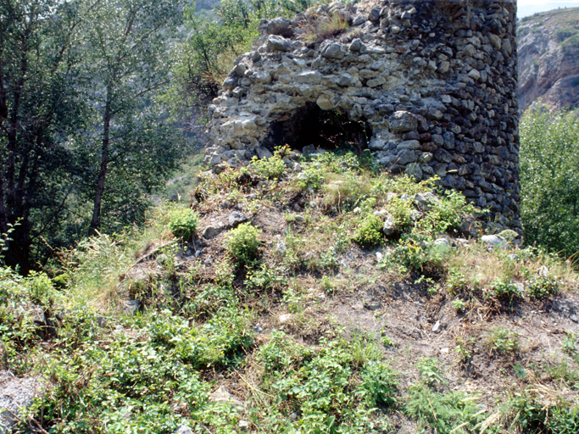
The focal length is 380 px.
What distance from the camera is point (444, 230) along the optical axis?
4.70 m

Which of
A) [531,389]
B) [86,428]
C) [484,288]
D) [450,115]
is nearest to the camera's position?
[86,428]

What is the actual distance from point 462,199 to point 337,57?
10.7ft

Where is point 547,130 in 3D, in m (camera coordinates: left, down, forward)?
(-10.54, -3.52, 15.96)

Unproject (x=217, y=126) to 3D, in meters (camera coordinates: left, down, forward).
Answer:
(1.34, -1.68, 7.11)

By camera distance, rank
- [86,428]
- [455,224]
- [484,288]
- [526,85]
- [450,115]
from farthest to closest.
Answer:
1. [526,85]
2. [450,115]
3. [455,224]
4. [484,288]
5. [86,428]

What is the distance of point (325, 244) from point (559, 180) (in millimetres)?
13761

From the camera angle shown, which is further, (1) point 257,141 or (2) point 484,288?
(1) point 257,141

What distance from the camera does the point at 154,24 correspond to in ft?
39.4

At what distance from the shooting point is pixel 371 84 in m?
6.52

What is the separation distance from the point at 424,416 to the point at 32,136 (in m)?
11.4

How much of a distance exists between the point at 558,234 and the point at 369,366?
13773 mm

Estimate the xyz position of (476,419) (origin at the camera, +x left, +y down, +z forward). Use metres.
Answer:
(-1.33, 1.43, 2.76)

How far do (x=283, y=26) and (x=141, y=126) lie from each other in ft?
21.2

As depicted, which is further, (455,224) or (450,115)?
(450,115)

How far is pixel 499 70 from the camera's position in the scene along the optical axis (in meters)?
7.15

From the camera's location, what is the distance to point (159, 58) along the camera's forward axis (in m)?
12.5

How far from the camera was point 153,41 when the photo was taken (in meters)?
12.0

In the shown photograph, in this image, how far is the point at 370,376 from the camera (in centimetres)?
297

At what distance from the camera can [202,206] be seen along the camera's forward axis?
5407mm

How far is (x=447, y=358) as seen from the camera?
11.1ft

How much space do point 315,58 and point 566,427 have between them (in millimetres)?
5996

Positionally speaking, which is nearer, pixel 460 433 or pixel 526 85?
pixel 460 433
